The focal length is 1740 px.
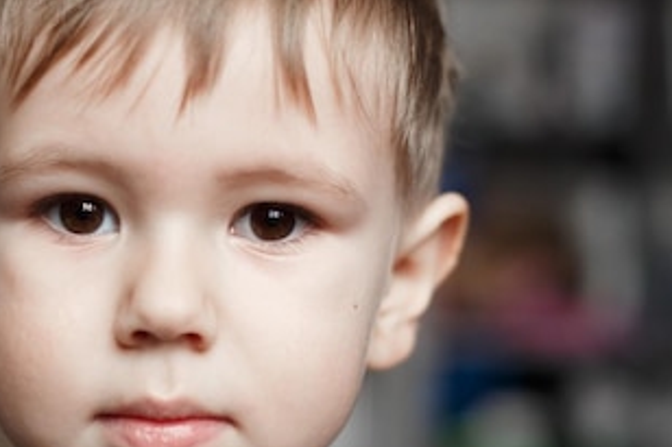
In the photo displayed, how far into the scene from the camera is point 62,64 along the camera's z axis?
874 mm

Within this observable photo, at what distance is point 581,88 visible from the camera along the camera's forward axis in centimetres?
387

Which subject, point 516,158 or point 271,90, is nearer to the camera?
point 271,90

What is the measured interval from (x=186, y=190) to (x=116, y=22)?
0.09 m

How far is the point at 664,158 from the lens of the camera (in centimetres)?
384

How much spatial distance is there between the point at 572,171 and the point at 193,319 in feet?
10.2

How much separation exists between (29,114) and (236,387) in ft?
0.57

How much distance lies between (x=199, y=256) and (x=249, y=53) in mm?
105

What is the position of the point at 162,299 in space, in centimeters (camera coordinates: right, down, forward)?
(-8, 4, 84)

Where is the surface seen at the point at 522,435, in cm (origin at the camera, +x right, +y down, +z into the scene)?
(40, 45, 377)

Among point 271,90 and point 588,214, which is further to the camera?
point 588,214

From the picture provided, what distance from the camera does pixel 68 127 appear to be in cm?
87

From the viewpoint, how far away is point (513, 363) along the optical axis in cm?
382

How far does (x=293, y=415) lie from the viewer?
0.90m

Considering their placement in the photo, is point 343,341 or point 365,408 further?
point 365,408

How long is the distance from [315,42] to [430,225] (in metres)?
0.21

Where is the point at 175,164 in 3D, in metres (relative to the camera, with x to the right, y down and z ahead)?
(-0.08, -0.03, 0.86)

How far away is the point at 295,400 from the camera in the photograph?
2.95 feet

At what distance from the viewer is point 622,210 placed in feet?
12.8

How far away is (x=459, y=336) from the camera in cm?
379

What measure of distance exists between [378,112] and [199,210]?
0.13 m
